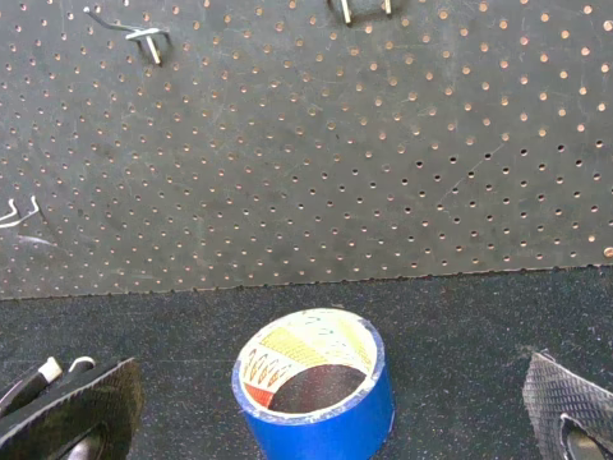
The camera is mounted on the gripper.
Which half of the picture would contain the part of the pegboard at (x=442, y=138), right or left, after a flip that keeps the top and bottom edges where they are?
left
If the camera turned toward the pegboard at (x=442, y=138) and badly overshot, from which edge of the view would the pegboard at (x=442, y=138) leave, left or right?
left
